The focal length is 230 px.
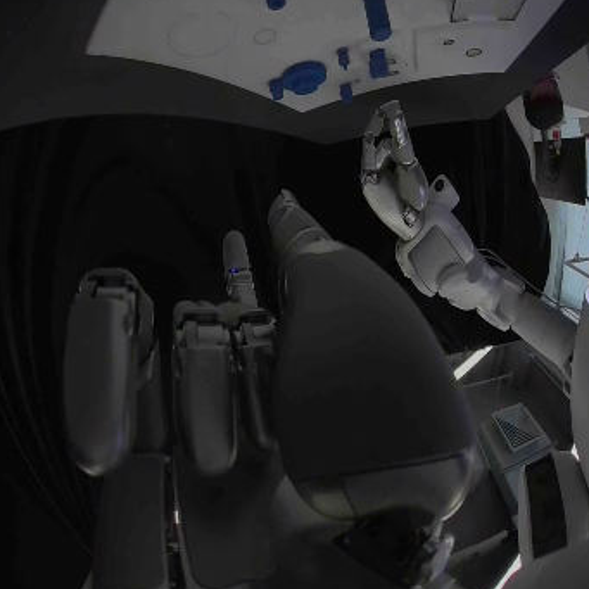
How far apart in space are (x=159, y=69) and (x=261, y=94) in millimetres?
163

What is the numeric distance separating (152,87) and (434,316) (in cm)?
131.4

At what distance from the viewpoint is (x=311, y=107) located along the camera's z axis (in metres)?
0.396

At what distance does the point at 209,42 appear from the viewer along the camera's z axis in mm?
157

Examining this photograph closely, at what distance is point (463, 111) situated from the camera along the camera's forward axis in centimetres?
45.2

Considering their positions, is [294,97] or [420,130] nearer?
[294,97]

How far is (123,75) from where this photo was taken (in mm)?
154

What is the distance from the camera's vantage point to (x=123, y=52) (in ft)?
0.402

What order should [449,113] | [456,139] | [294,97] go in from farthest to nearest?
1. [456,139]
2. [449,113]
3. [294,97]

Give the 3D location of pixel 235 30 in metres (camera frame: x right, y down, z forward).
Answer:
(-0.052, -0.190, 0.151)

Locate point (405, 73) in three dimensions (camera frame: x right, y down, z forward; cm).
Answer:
(16.9, -26.5, 26.5)

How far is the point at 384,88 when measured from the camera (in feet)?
1.104

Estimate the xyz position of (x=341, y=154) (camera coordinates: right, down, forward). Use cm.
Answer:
(20.0, -47.5, 90.5)

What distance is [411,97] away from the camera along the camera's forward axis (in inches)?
15.05

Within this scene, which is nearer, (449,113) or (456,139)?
(449,113)

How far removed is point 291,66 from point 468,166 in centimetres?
120.9

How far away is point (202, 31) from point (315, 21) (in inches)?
4.09

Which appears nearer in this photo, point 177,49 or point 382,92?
point 177,49

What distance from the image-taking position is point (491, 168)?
0.941m

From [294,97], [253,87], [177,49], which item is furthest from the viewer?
[294,97]

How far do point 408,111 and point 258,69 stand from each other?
1.437 ft

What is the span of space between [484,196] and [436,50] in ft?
3.958

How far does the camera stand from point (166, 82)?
0.657 ft
